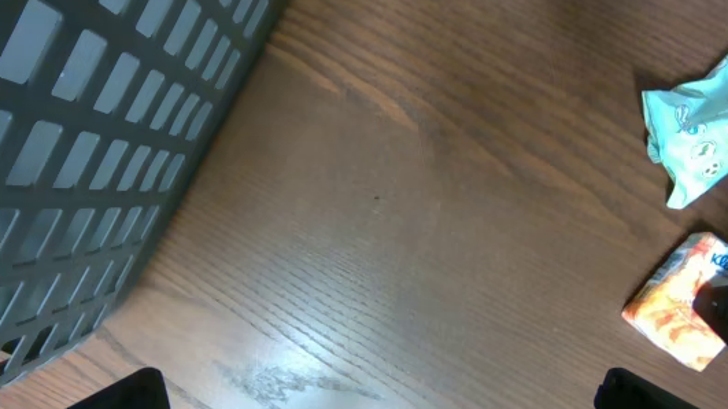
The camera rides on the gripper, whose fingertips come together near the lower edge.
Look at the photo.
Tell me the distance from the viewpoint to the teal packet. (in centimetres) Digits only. 26.6
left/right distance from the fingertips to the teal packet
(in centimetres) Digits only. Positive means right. 20.9
